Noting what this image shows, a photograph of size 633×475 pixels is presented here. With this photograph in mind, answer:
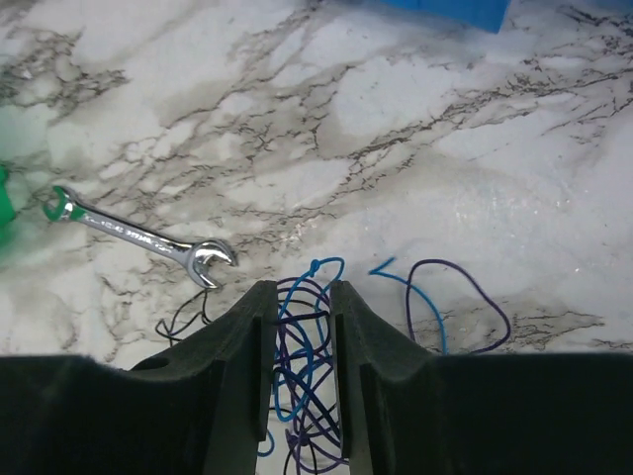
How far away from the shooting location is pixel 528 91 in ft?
0.64

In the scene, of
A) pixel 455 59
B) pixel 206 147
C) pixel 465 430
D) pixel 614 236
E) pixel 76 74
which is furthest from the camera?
pixel 76 74

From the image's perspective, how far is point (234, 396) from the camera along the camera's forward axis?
7.6cm

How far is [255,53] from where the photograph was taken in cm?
23.4

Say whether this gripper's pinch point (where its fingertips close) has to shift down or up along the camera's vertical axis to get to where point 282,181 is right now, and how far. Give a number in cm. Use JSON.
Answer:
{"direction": "up", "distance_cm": 5.3}

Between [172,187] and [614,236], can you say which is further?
[172,187]

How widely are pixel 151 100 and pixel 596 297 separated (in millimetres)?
278

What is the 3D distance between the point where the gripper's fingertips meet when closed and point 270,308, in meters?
0.03

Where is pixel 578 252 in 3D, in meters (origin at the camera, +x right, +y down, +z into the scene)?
(0.125, 0.006, 0.185)

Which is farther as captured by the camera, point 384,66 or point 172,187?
point 172,187

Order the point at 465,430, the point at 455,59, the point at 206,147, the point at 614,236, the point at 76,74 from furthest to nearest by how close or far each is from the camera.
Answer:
the point at 76,74, the point at 206,147, the point at 455,59, the point at 614,236, the point at 465,430

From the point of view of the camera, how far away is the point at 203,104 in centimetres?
24.2

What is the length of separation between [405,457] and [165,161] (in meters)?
0.24

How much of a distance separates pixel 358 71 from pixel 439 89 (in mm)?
46

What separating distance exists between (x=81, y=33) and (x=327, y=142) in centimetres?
20.0

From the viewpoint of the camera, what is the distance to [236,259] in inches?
9.12

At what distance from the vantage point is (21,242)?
276mm

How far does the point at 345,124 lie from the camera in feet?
0.71

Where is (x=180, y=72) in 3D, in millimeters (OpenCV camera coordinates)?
(-89, -107, 247)

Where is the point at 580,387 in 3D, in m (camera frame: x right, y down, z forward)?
(0.022, 0.012, 0.032)

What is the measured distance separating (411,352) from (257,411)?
4.7 cm

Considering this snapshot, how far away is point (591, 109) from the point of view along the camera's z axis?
0.611ft

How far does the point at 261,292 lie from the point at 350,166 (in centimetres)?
11.2

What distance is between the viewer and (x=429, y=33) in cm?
20.8

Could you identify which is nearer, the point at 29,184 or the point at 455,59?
the point at 455,59

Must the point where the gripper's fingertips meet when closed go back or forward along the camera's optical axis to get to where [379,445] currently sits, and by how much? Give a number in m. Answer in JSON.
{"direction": "back", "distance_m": 0.094}

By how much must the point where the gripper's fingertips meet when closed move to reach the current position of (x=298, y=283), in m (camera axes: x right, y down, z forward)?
(-0.006, 0.005, 0.072)
